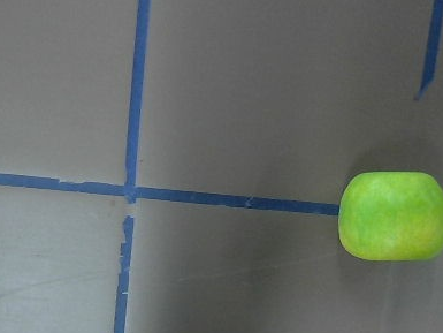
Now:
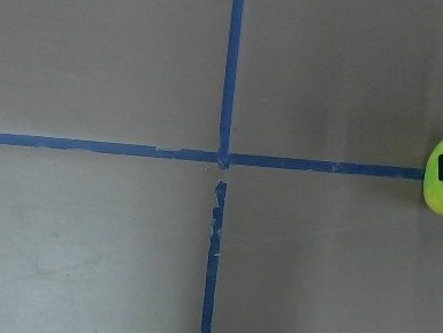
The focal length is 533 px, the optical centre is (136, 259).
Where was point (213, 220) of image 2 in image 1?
[121, 257]
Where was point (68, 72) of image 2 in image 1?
out of view
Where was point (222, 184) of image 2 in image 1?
[130, 219]
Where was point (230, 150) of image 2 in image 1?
[137, 183]
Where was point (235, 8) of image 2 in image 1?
[140, 33]
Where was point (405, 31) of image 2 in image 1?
[323, 58]
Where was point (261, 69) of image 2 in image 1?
[169, 98]
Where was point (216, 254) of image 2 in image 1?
[125, 292]
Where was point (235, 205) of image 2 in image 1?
[143, 241]
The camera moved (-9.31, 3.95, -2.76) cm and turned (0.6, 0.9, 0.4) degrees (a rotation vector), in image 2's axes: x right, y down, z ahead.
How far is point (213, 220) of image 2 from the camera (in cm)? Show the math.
Same point in image 1: (121, 257)
Lens distortion: small
With the camera's turn undone = (121, 257) rotated by (-0.6, -0.9, -0.4) degrees = (113, 263)
Disparity in x = 113 - 213 = -100 px
Pixels from centre = 113 - 136 = -23 px
Depth = (focal length * move right - pixels from centre * move ahead) / disparity = (533 * (-9.31) - (-23) * (-2.76)) / (-100) = (-4962.23 - 63.48) / (-100) = -5025.71 / (-100) = 50.3 cm
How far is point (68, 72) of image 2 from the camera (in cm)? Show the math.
Same point in image 1: out of view, so can't triangulate
Depth ~ 48.5 cm
